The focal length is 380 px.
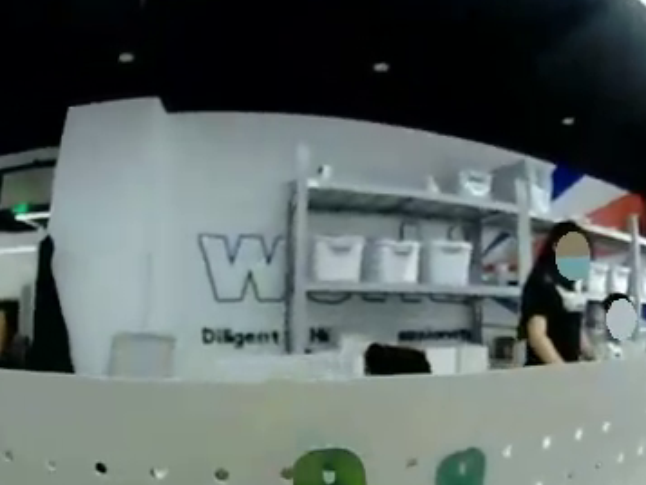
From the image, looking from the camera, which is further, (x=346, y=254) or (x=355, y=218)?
(x=355, y=218)

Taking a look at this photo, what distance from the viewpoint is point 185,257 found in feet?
8.098

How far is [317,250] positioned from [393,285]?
0.502m

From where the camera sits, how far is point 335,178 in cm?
279.0

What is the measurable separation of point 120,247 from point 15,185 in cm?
167.8

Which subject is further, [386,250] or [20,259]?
[20,259]

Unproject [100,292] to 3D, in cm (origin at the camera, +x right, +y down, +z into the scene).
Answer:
(-144.4, 26.2, 219.0)

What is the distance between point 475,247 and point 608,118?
1.697 metres

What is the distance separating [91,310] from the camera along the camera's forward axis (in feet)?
7.049

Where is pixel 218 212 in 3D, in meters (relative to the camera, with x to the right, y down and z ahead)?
(-0.711, -0.219, 2.568)

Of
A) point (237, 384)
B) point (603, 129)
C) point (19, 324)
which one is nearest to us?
point (237, 384)

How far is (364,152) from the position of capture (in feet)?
9.404

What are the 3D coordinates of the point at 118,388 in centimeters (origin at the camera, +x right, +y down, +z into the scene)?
(-7.8, 5.1, 12.2)

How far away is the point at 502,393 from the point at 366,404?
0.064 meters

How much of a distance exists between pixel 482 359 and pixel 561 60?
2164 mm

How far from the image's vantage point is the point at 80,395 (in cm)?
11.9

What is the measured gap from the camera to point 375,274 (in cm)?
223.4

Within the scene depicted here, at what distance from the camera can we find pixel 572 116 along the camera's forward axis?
8.366ft

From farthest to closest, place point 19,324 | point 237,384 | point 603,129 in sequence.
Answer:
point 603,129 → point 19,324 → point 237,384

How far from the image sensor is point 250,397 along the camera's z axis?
13.0 cm

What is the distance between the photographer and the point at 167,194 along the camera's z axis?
2484mm

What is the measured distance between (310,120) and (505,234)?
1821 mm

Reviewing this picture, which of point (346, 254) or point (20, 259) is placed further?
point (20, 259)
